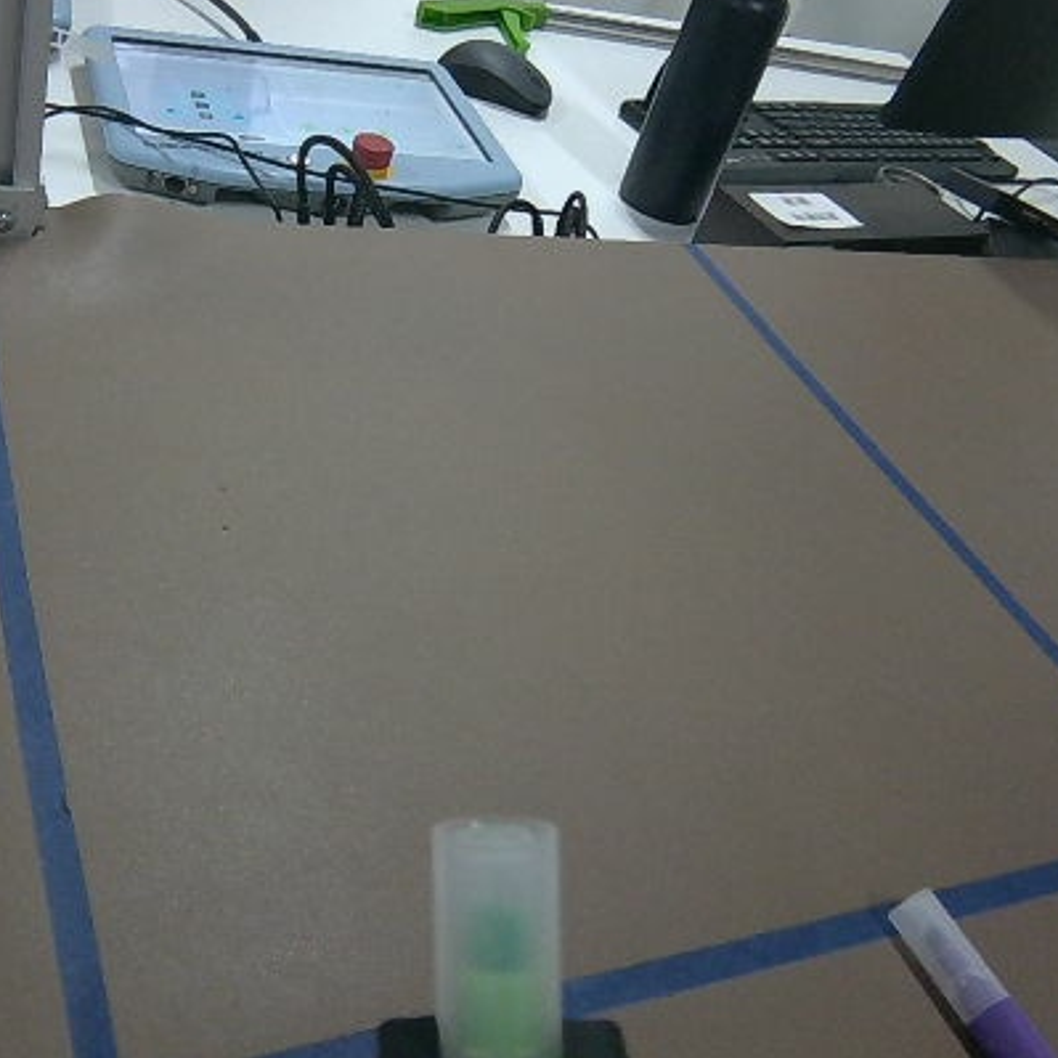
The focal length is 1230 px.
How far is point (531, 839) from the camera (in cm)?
15.7
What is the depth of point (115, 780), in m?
0.346
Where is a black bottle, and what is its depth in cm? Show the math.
Position in the image: (706, 86)
Opposite edges: (673, 53), (753, 88)
Size in the image = sqrt((753 - 673)^2 + (88 - 53)^2) = 87 px
Actual size ≈ 6.6 cm
Depth = focal length * actual size / size in the image = 1230 * 6.6 / 87 = 93.3 cm
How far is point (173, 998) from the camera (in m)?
0.302
